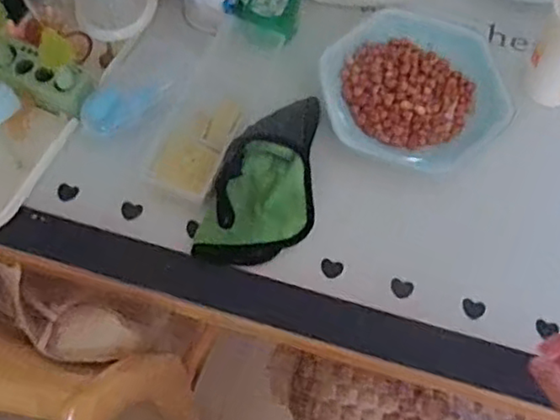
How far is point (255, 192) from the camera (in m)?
0.632
